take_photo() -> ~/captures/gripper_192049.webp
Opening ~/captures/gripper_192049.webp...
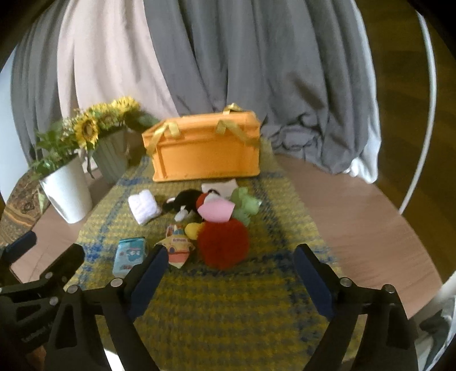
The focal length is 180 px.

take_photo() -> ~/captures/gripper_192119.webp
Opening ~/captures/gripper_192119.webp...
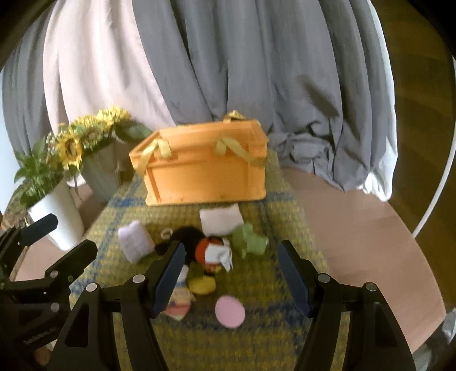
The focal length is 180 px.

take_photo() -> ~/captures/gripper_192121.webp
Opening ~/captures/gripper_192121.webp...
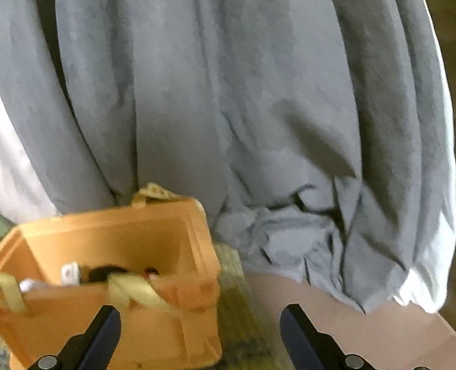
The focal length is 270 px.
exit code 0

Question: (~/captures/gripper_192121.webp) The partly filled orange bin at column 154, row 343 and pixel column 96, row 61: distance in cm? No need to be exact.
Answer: around 36cm

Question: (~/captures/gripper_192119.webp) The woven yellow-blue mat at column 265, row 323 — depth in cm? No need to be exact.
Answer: around 18cm

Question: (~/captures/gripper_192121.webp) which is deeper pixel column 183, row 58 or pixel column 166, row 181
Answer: pixel column 166, row 181

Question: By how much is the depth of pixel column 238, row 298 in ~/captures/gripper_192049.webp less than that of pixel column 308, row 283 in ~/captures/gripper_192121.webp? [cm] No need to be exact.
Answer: 21cm

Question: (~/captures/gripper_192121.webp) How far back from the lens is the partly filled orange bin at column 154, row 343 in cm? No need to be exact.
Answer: around 24cm

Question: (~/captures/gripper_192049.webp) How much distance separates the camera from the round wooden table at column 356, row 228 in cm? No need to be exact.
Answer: around 28cm

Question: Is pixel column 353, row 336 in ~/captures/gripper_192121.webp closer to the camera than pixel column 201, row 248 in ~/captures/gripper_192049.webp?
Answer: no

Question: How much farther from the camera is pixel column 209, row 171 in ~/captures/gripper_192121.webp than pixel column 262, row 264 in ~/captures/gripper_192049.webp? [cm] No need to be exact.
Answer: 15cm

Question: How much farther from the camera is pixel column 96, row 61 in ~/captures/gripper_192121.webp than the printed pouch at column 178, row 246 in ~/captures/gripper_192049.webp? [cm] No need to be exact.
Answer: 6cm

